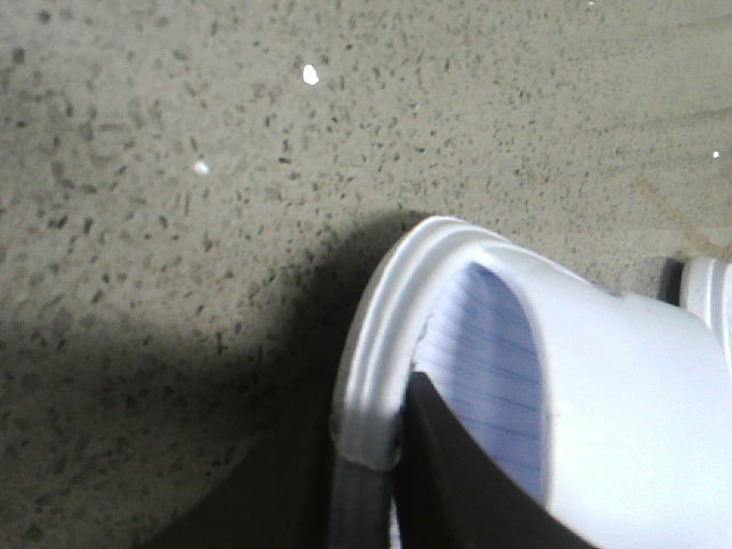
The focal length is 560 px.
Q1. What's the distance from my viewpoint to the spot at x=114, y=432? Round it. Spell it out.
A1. Ten centimetres.

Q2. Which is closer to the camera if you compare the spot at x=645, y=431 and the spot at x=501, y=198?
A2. The spot at x=645, y=431.

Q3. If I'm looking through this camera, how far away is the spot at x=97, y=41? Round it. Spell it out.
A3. Ten centimetres.

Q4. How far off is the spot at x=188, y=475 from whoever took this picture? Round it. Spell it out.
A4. Eleven centimetres.

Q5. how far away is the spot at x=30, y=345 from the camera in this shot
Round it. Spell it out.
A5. Nine centimetres.

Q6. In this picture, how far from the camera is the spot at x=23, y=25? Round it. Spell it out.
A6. Nine centimetres.

